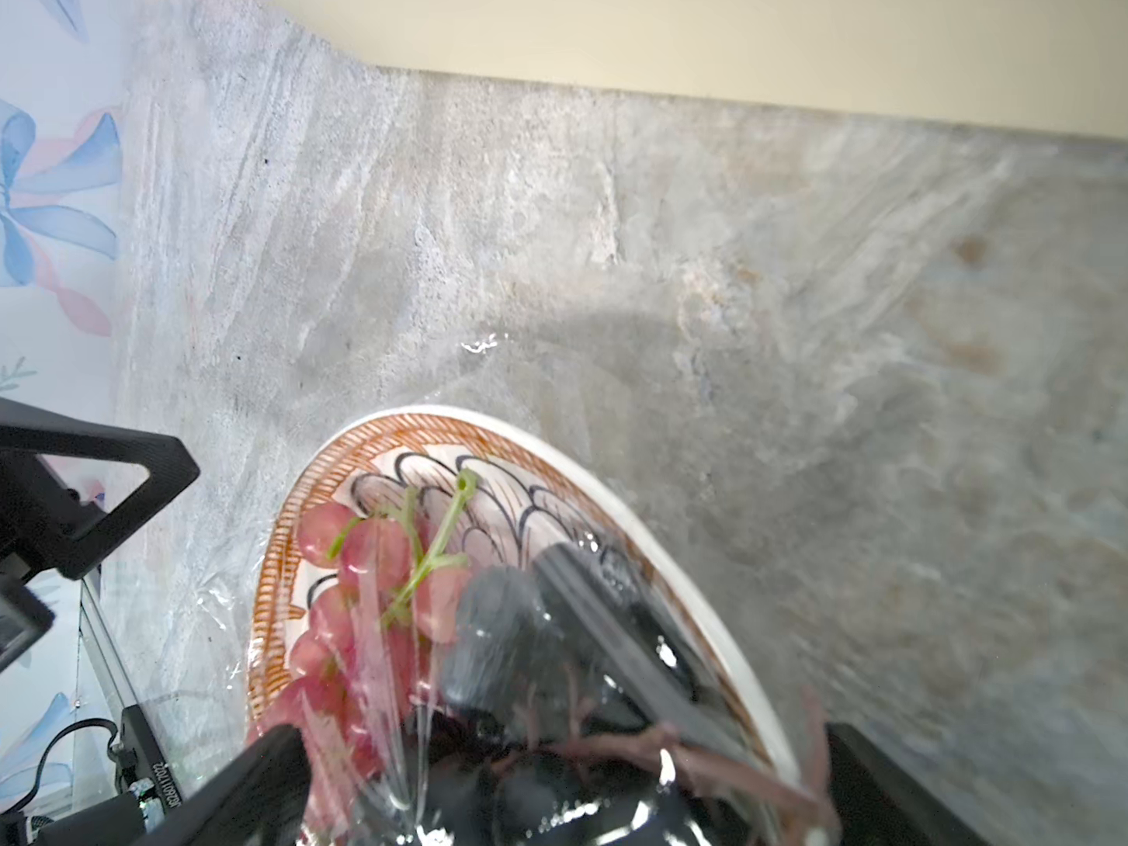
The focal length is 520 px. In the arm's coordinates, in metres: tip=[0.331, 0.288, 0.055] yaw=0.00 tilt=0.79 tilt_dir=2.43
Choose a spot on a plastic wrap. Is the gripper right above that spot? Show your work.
Plastic wrap: pixel (429, 673)
Where the gripper would land: (575, 752)
Gap right in the picture ≈ -0.046 m
Gap up in the picture ≈ 0.002 m
Picture right, in the arm's axes = (cos(yaw), sin(yaw)) = (cos(0.00), sin(0.00)) = (1.000, 0.000)
Picture up, in the arm's axes = (-sin(yaw), cos(yaw)) = (0.000, 1.000)
Move = gap right × picture right + gap up × picture up = -0.046 × (1.000, 0.000) + 0.002 × (0.000, 1.000) = (-0.046, 0.002) m
Goal = tip + move = (0.331, 0.288) + (-0.046, 0.002) = (0.285, 0.290) m
Length of the move = √((-0.046)² + 0.002²) = 0.046 m
Lined up (within 0.02 m)? 0.046 ≥ 0.02, so no
